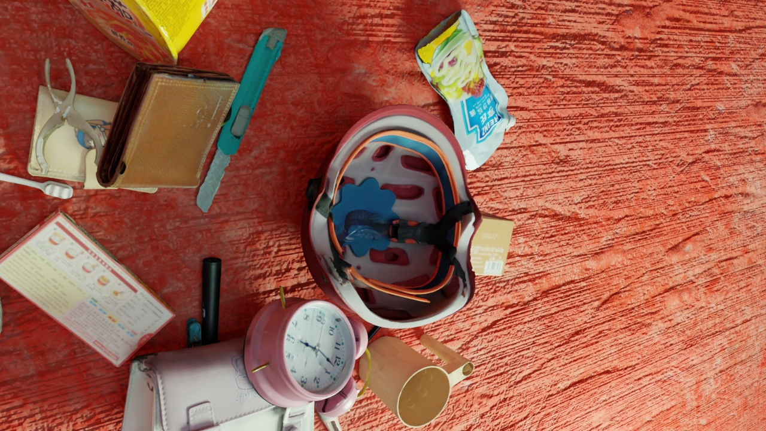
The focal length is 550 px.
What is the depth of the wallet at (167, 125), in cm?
49.1
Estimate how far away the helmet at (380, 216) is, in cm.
63.7
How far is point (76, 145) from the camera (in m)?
0.51
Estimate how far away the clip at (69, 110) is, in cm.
48.6
